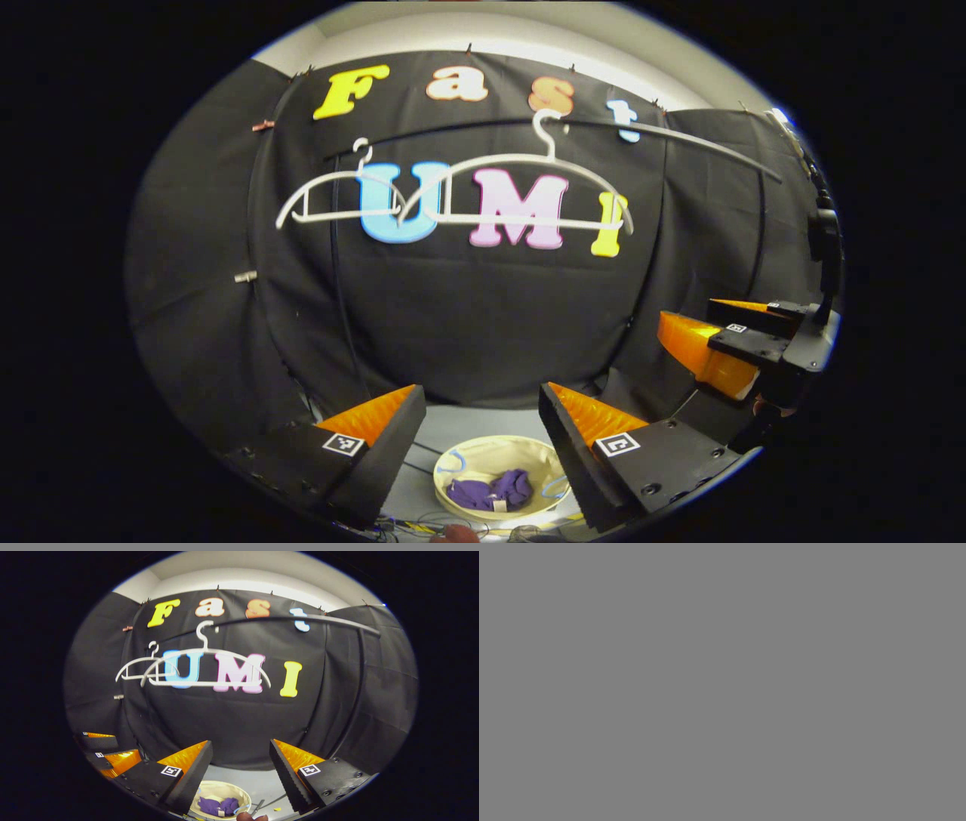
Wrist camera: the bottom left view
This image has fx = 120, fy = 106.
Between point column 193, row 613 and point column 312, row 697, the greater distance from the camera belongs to point column 312, row 697.
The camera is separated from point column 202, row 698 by 35.9 inches.
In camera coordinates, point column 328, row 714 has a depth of 34.9 inches.
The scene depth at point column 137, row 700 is 30.8 inches.
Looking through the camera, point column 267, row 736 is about 40.9 inches away.
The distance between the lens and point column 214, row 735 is 39.1 inches.
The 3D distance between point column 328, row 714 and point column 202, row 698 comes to 45.7 inches.
